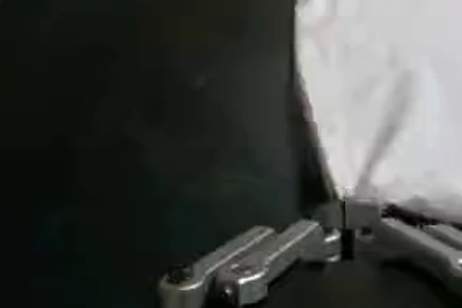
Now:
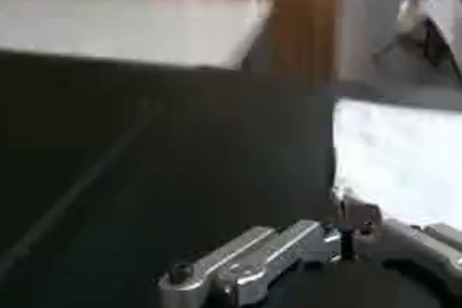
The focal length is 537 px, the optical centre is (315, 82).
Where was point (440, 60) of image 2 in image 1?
out of view
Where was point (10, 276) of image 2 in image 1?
out of view
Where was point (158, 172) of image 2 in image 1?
out of view
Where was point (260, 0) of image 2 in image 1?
out of view
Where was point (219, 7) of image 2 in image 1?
out of view
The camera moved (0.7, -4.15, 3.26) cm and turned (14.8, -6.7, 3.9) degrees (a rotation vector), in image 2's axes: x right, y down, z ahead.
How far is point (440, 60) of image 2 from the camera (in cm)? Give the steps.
Same point in image 1: out of view, so can't triangulate
Estimated depth ≈ 352.8 cm
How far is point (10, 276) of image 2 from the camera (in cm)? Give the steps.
Same point in image 1: out of view, so can't triangulate
Estimated depth ≈ 27.6 cm
